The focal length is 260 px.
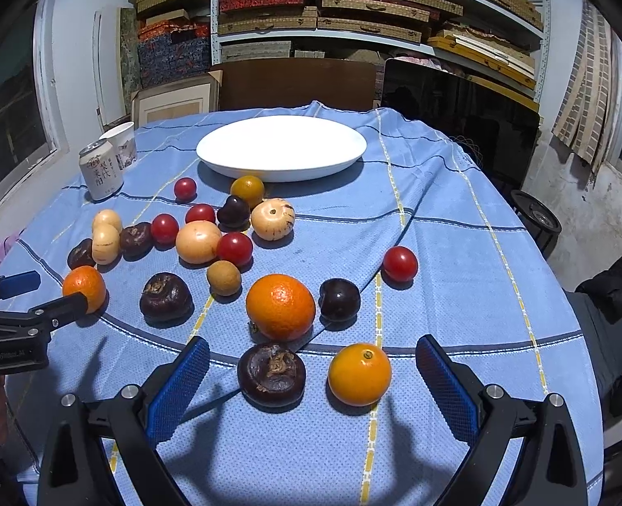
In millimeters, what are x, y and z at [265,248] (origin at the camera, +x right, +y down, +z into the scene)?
(-42, -4, 233)

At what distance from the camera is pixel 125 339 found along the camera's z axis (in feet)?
0.509

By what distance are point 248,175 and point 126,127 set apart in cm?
31.8

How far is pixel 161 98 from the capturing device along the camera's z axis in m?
1.115

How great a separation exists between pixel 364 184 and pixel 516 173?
1460mm

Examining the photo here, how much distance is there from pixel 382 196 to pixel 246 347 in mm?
233

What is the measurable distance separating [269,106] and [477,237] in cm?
129.3

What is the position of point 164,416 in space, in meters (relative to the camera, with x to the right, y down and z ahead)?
(-0.048, 0.052, 0.060)

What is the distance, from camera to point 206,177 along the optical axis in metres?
0.331

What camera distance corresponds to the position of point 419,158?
40.2 centimetres

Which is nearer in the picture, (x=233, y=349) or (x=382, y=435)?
(x=382, y=435)

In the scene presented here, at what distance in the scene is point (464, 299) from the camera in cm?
19.6

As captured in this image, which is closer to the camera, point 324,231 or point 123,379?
point 123,379

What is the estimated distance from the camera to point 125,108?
113.0 centimetres

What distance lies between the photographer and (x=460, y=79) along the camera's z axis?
0.884m

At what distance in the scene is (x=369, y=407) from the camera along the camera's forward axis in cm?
13.4

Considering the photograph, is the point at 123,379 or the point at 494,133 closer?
the point at 123,379

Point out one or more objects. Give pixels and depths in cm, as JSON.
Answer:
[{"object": "yellow-orange fruit", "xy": [248, 191], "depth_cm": 25.4}, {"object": "dark wrinkly fruit", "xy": [271, 374], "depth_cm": 13.1}, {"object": "white oval plate", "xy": [283, 149], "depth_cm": 39.4}, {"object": "small orange", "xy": [360, 374], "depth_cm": 12.0}]
